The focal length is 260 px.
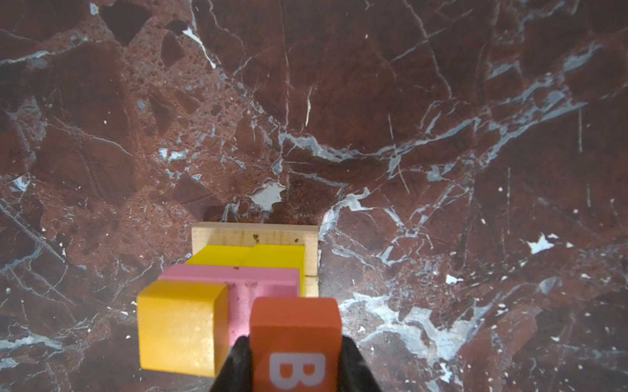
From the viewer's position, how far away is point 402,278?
167 mm

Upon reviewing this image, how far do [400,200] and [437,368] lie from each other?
10.4 centimetres

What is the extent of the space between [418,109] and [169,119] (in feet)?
0.482

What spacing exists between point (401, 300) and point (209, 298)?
12.1 centimetres

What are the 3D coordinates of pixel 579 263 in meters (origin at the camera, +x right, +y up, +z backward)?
(0.148, -0.035, -0.163)

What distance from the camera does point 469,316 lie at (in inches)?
6.65

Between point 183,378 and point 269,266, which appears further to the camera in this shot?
point 183,378

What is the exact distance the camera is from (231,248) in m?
0.147

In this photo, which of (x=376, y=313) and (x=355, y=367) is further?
(x=376, y=313)

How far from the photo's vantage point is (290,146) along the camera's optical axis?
15.8 centimetres

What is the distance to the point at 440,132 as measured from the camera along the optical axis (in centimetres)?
15.5

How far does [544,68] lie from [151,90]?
0.718ft

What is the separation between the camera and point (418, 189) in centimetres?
15.9

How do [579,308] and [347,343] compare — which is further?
[579,308]

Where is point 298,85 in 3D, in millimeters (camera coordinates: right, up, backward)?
(-10, 59, -153)

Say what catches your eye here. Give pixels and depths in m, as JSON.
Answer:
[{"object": "orange cube", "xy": [178, 327], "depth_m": 0.094}, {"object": "orange-red cube", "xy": [295, 351], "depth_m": 0.083}]

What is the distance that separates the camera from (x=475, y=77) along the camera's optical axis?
15.0 cm

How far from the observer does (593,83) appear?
150 millimetres
